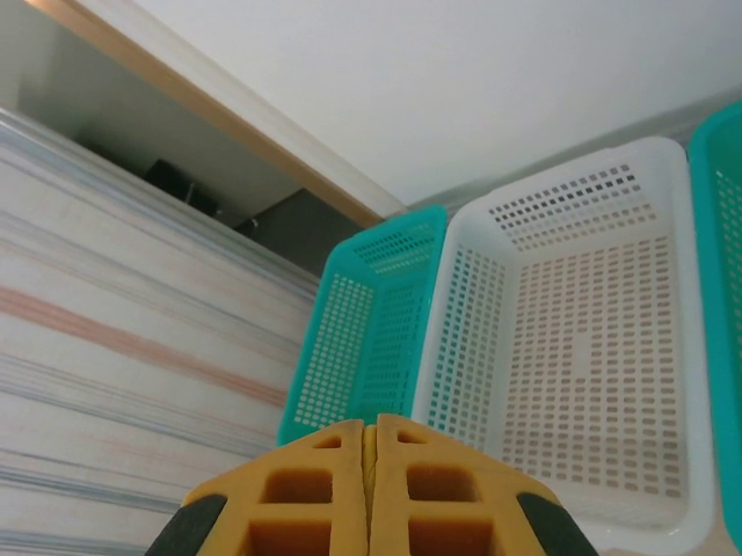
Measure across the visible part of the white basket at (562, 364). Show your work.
Real span ≈ 26.5 cm
Opposite edges: (420, 365), (704, 343)
Span in pixels = √((704 − 420)² + (365 − 343)²) = 285 px
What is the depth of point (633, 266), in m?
0.48
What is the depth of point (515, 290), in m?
0.58
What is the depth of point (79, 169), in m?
0.75
